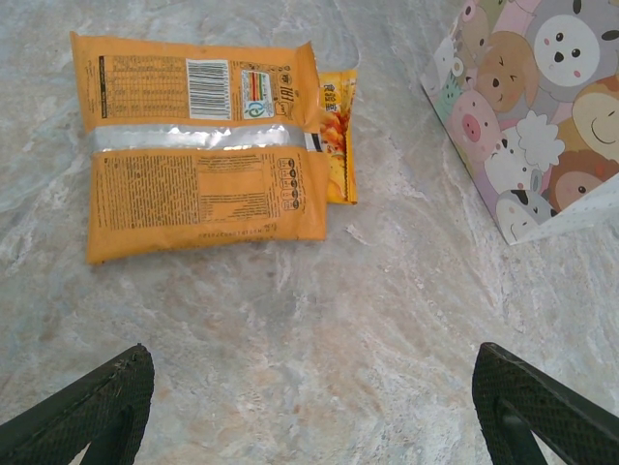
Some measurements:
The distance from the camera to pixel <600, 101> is twenty-four centimetres.
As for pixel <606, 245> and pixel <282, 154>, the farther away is pixel <606, 245>.
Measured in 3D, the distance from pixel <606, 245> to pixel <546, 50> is twenty-one centimetres.
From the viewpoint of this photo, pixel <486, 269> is thirty-two centimetres away.
